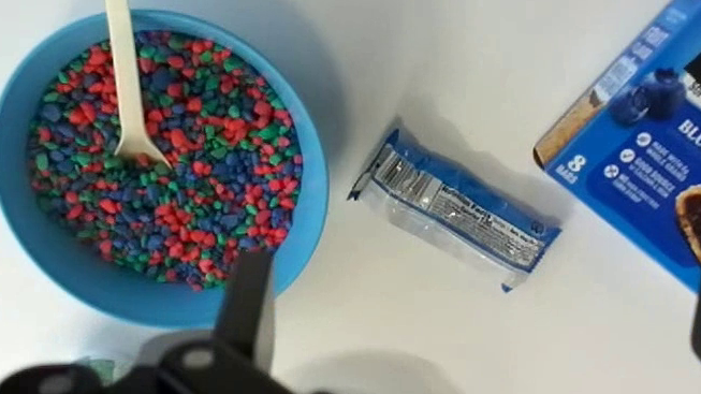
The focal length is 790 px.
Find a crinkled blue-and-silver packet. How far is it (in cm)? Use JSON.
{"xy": [436, 201], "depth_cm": 44.5}
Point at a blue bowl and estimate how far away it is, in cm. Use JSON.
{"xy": [154, 303], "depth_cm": 44.8}
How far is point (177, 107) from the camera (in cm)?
41.8
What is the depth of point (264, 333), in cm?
13.5
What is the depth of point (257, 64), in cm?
39.8
